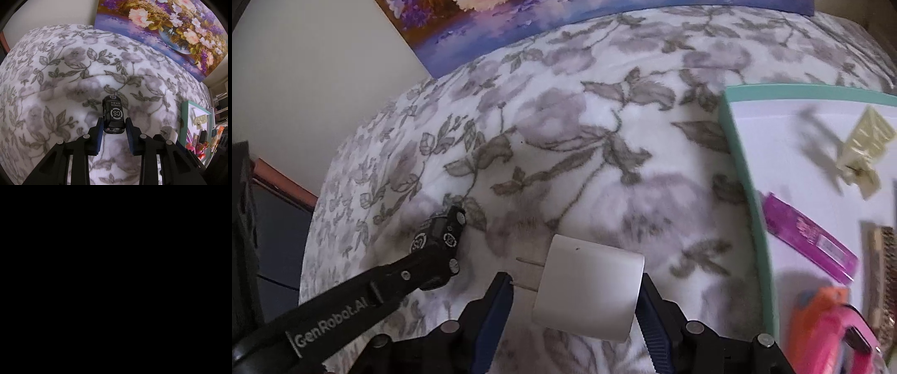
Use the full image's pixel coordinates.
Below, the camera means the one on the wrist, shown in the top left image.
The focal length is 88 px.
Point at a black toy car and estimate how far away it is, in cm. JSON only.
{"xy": [113, 113], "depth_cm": 12.3}
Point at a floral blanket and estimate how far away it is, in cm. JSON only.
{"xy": [57, 85], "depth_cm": 16.1}
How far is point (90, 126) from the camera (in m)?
0.15
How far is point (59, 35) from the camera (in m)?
0.21
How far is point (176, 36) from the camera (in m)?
0.19
